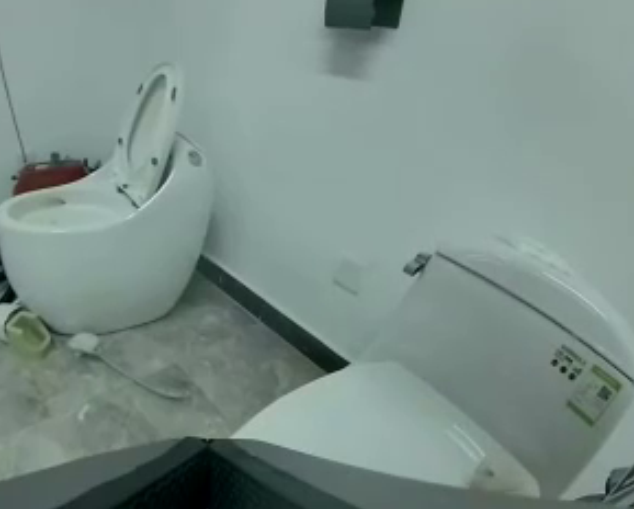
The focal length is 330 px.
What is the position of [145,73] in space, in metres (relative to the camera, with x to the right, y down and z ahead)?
(-0.758, -0.892, 1.324)

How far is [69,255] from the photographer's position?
67.9cm

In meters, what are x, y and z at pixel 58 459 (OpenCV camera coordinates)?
(-0.555, 0.481, 0.513)

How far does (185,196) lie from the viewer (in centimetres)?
87.1

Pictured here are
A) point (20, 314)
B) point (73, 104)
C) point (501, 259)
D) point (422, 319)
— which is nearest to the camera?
point (501, 259)

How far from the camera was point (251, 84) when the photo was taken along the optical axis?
3.462ft

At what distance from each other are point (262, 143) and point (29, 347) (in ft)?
3.251

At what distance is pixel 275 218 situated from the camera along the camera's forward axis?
1.130m

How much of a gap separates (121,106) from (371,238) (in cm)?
127.9

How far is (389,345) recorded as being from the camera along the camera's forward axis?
1.953 feet

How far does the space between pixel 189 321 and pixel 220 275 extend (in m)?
0.282

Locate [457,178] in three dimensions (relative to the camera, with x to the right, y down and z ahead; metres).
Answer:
(0.339, -0.178, 0.807)

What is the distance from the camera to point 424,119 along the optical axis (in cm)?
81.4

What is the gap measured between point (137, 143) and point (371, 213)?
763mm

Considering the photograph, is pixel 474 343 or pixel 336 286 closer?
pixel 474 343

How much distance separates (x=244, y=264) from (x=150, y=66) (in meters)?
1.085

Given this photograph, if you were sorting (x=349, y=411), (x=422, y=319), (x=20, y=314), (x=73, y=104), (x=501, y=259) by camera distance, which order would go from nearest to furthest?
(x=349, y=411) → (x=501, y=259) → (x=422, y=319) → (x=20, y=314) → (x=73, y=104)

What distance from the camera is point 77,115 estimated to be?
1155 mm

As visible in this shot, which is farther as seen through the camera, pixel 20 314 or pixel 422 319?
pixel 20 314

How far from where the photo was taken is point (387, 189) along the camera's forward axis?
90.7 cm

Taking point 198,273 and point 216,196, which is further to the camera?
point 198,273

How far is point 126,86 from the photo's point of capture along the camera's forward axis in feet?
4.193

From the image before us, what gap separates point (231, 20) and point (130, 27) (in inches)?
22.63
